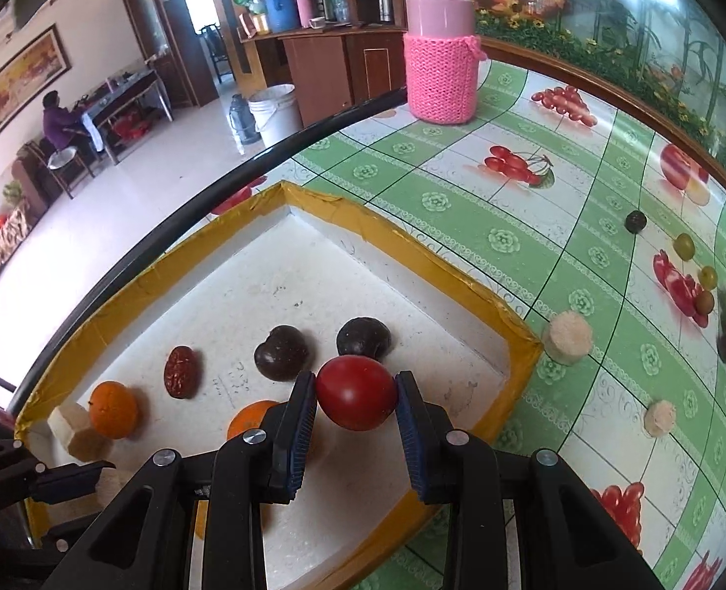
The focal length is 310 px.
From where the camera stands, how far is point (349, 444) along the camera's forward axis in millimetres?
128

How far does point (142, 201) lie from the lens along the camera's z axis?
1641mm

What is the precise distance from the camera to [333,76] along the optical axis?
110.5 centimetres

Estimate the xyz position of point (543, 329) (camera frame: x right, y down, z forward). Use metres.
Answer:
(0.103, 0.019, 0.151)

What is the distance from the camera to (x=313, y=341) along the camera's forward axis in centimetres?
15.8

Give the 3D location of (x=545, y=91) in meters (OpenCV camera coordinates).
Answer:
(0.248, -0.274, 0.285)

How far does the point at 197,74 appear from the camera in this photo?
2370 millimetres

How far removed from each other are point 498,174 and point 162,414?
0.302 metres

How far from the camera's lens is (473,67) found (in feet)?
0.727

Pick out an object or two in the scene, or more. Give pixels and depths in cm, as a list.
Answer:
- plums [282,351]: 13.6 cm
- red fruit [357,391]: 10.2 cm
- tray [394,238]: 14.1 cm

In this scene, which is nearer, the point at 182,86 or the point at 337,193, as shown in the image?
the point at 337,193

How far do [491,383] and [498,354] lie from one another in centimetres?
1.8

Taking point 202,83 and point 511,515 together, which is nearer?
point 511,515

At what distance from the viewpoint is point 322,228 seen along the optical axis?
0.192 metres

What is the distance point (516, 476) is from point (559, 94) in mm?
437

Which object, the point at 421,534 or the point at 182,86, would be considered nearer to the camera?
the point at 421,534

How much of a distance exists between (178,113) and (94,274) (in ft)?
8.282

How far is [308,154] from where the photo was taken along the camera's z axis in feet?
0.847
